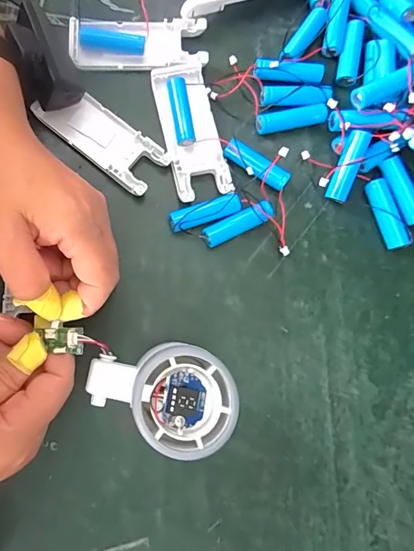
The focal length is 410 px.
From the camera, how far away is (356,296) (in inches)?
12.40

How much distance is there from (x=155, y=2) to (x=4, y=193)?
0.225 m

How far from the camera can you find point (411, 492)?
307mm

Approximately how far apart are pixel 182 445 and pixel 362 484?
13.6cm

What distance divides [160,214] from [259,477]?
0.187m

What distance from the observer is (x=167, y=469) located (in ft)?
0.904

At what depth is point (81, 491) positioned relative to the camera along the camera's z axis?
0.866ft

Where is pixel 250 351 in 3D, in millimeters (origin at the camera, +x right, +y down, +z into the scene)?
(25, 49, 297)

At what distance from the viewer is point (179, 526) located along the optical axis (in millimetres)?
275

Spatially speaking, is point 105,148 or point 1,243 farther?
point 105,148

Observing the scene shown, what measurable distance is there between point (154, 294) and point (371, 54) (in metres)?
0.243

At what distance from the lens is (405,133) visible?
0.982 ft

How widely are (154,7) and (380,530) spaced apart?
1.327 feet

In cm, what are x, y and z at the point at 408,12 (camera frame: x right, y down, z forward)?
(14.3, -19.6, 31.4)

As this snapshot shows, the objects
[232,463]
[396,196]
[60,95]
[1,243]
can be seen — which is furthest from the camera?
[396,196]

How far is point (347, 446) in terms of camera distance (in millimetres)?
302

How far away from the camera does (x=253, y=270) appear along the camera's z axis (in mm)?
304

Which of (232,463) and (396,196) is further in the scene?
(396,196)

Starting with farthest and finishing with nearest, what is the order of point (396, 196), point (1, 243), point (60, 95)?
point (396, 196) > point (60, 95) > point (1, 243)

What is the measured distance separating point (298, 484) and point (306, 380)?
6.5 centimetres

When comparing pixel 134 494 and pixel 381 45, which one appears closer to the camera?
pixel 134 494

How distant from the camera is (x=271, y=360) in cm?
29.9

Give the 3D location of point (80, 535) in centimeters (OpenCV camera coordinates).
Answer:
(-8.2, 16.1, 26.2)
